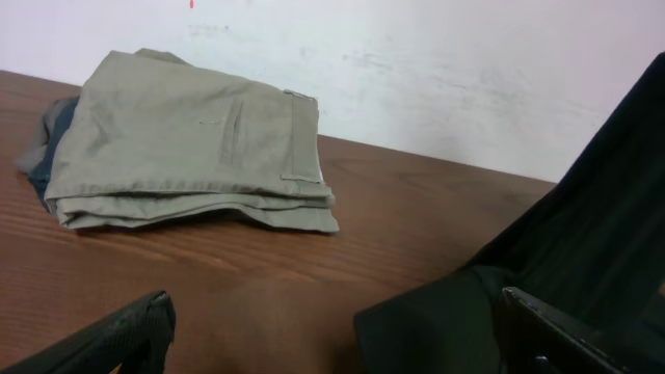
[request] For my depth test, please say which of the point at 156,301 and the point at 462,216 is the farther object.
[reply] point at 462,216
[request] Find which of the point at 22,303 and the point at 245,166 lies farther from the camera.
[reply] point at 245,166
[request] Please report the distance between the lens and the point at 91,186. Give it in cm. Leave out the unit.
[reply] 28.0
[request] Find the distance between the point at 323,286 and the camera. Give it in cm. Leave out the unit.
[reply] 32.3
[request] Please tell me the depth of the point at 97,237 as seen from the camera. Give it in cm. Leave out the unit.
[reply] 31.2
